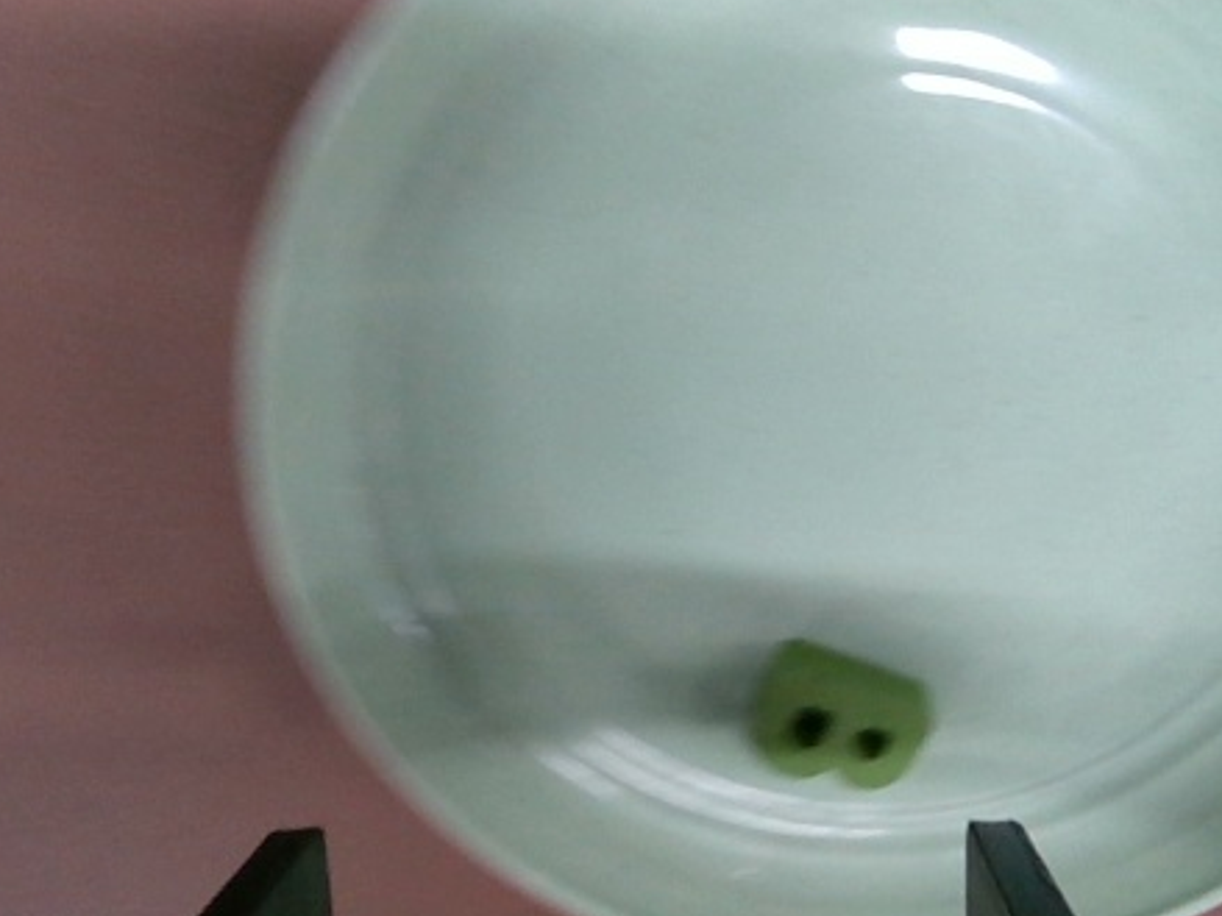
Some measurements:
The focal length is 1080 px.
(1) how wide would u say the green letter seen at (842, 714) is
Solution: Around 0.032 meters
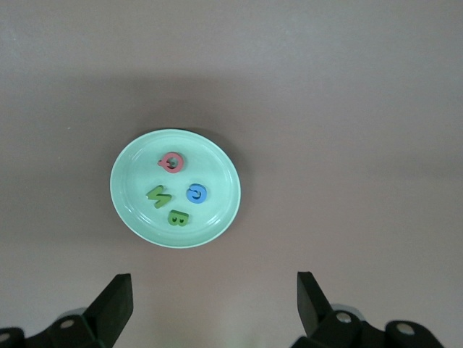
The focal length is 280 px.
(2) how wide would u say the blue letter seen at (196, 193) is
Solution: Around 0.032 meters
